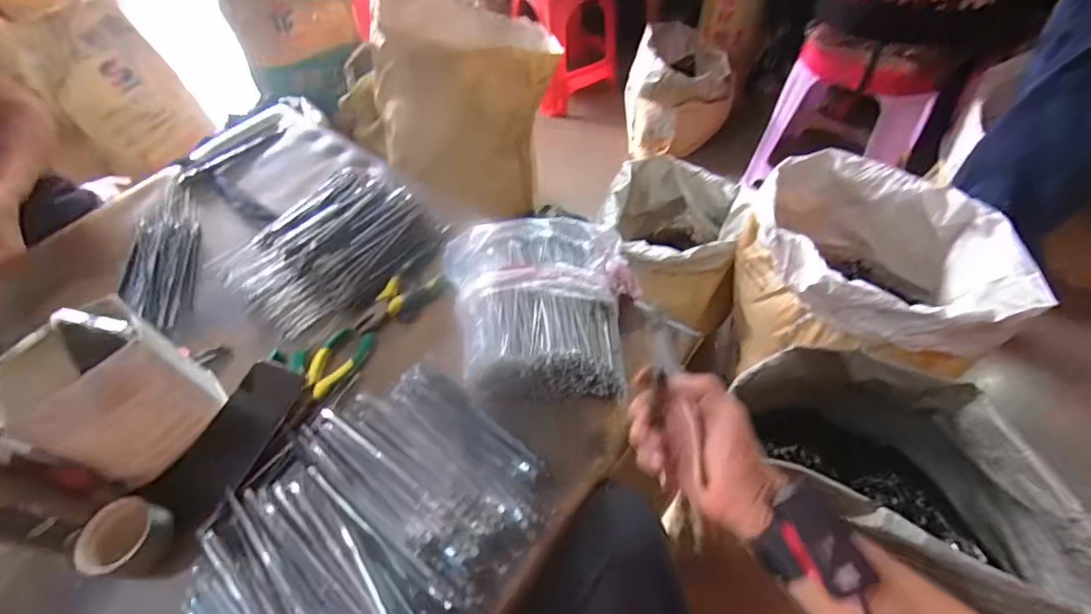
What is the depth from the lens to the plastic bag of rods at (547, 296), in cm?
56.6
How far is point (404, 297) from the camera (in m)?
0.639
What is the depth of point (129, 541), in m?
0.447
